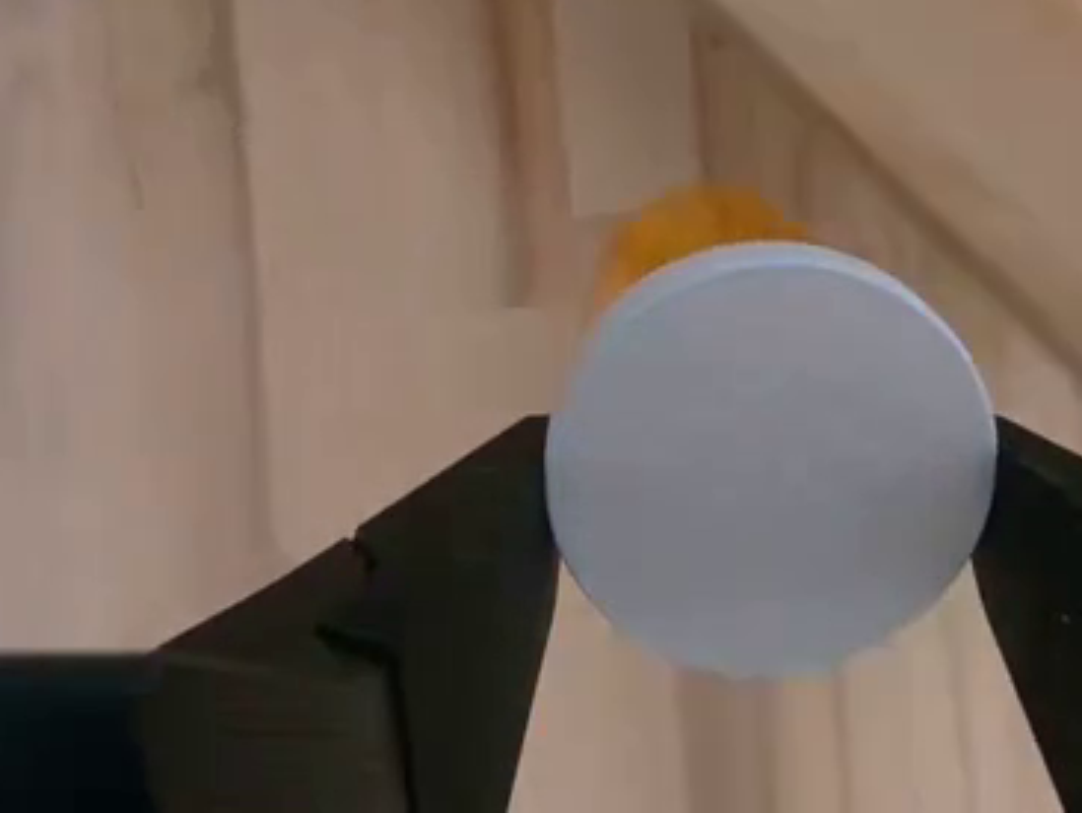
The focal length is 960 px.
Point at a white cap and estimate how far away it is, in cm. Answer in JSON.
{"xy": [770, 453], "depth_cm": 8.8}
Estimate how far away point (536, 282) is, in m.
0.294
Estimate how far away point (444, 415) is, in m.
0.287
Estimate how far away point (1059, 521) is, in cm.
8.2
